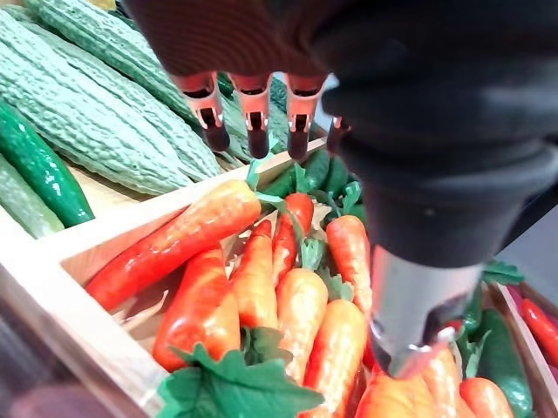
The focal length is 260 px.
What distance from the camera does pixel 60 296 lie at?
0.12 metres

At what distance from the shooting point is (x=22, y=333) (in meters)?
0.13

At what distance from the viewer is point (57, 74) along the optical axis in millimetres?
223

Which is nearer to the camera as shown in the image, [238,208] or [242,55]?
[242,55]

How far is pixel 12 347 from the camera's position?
136mm

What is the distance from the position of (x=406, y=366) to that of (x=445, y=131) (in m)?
0.07

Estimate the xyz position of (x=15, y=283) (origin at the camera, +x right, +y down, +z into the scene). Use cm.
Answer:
(-12.5, 3.1, 12.0)

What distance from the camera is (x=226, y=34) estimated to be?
7.1 centimetres

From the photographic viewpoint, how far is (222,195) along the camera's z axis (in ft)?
0.68

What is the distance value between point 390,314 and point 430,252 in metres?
0.03

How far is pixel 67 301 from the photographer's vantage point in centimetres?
12.3

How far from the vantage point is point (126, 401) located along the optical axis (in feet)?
0.38

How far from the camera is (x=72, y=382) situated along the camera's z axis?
0.410 ft

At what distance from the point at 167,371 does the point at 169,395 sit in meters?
0.01

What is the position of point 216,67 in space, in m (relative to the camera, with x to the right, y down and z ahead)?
(-0.022, -0.048, 0.084)

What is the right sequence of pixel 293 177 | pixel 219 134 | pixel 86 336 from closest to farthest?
pixel 86 336, pixel 219 134, pixel 293 177

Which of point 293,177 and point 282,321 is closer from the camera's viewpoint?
point 282,321

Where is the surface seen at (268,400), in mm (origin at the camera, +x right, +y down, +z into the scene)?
(-8, 79, 113)

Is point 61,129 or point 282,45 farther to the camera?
point 61,129

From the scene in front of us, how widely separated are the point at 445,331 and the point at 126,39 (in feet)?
1.18

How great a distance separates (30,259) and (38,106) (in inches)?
6.30

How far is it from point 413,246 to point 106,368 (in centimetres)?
13.5

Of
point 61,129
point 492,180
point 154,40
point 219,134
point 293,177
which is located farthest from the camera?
point 293,177
